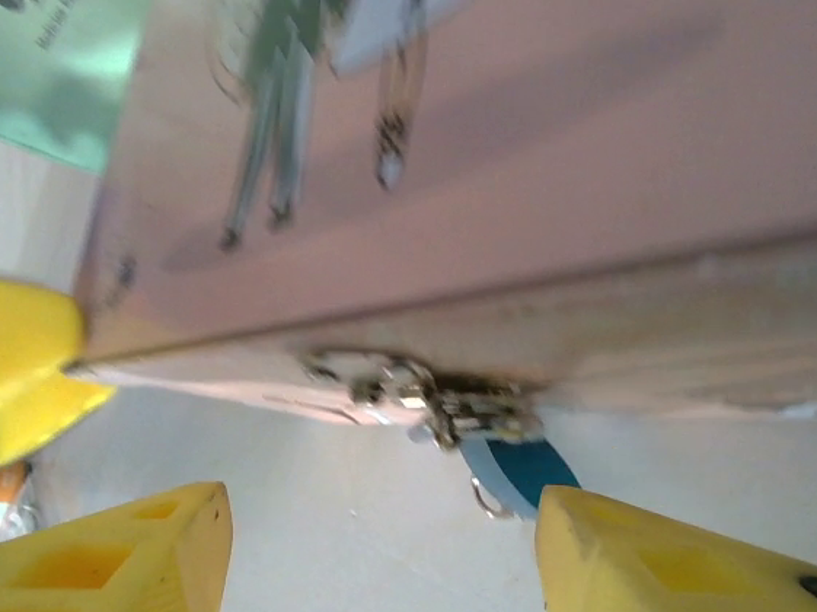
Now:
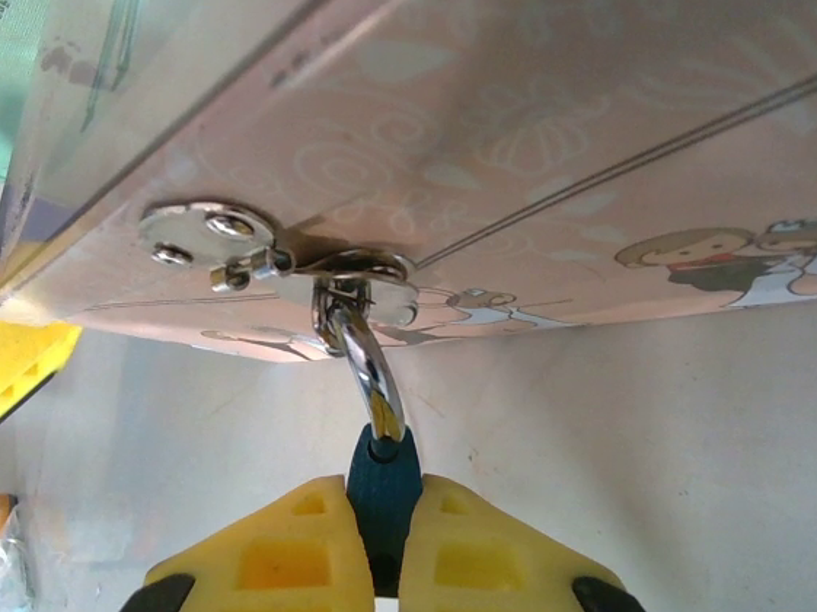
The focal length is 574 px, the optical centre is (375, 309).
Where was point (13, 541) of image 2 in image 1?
[28, 508]
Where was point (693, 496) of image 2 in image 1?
hidden
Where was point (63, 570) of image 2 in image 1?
hidden
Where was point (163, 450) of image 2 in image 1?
[197, 450]
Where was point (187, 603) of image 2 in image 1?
on the gripper
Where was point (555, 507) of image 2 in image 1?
hidden
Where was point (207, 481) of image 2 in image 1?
[243, 489]
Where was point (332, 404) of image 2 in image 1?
[382, 441]
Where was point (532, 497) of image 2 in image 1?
hidden
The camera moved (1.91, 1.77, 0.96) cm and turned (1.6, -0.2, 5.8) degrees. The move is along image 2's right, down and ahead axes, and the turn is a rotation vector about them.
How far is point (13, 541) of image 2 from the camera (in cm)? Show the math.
In image 1: (28, 508)
Lens distortion: small
Corrected for the turn = (28, 508) rotated by (-1.6, 0.2, -5.8) degrees = (50, 560)
Shift in x = 50 - 13 = 37 px
Pixels from centre = 50 - 375 = -325 px
Depth = (focal length × move right - pixels from centre × move ahead) / shift = (574 × 1.91 - (-325) × 0.96) / 37 = (1096.34 - (-312)) / 37 = 1408.34 / 37 = 38.1 cm
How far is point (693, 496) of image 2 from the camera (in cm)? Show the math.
In image 1: hidden, so can't triangulate
Depth ≈ 9.0 cm
